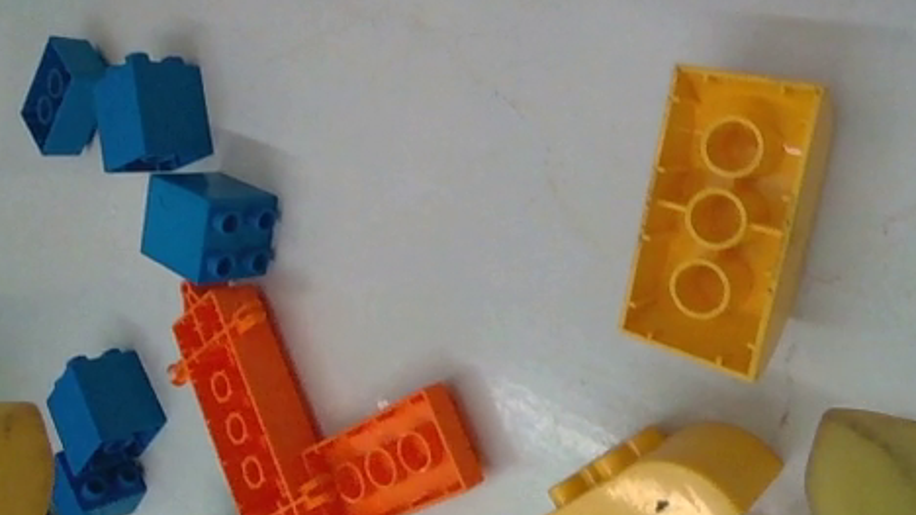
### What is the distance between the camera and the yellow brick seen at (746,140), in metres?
0.168 metres

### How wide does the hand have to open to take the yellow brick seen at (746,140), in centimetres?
3.4 centimetres

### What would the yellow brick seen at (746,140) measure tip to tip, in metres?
0.063 metres

